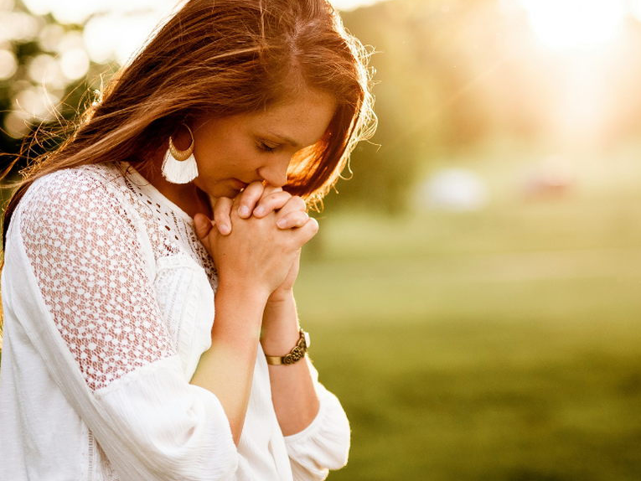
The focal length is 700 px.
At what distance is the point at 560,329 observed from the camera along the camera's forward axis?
11.3 m

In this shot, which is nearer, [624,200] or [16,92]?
[16,92]

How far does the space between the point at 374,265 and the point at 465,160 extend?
34.9m

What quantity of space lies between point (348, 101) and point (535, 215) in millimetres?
36331

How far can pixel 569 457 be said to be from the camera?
5750mm

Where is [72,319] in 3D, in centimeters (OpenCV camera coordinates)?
(-48, 15, 142)

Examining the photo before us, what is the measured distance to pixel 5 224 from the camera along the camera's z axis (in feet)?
6.12

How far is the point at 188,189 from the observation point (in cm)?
196

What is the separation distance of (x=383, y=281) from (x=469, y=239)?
41.9ft

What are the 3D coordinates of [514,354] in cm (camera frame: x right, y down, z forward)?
(268, 158, 957)

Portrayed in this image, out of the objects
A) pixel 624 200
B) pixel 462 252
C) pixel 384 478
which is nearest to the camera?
pixel 384 478

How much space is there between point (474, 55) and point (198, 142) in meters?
7.29

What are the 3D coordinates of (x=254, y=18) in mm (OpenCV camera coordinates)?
(-161, -547, 1749)

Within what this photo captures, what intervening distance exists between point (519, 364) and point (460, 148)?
31.3m

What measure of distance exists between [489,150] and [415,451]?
56.2 meters

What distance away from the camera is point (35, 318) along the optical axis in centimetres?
147

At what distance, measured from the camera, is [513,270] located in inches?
813

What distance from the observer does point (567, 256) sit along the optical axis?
23.9 metres

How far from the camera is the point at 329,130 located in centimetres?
214

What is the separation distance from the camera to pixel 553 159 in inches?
2016

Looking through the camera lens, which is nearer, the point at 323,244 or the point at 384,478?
the point at 384,478

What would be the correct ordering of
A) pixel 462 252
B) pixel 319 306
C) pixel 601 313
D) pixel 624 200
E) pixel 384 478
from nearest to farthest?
pixel 384 478
pixel 601 313
pixel 319 306
pixel 462 252
pixel 624 200

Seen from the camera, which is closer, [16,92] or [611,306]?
[611,306]
